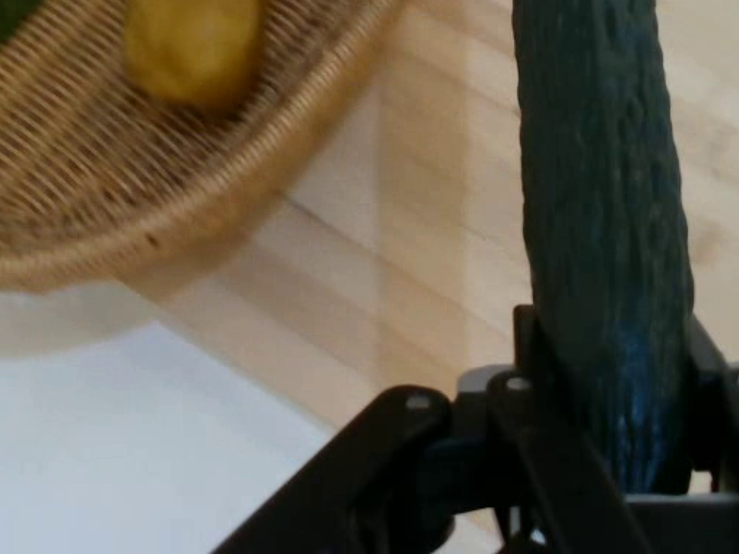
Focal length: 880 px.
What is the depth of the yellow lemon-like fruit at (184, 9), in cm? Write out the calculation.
True size ≈ 5.4 cm
Edges: (129, 4), (263, 18)
Size in the image = √((263 - 129)² + (18 - 4)²) = 135 px
Depth = focal length × true size / size in the image = 880 × 5.4 / 135 = 35.2 cm
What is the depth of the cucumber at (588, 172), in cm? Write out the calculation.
True size ≈ 2.6 cm
Edges: (522, 180), (678, 162)
Size in the image = √((678 - 522)² + (180 - 162)²) = 157 px
Depth = focal length × true size / size in the image = 880 × 2.6 / 157 = 14.6 cm
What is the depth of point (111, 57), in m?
0.409
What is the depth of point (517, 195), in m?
0.395
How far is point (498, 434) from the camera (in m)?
0.126
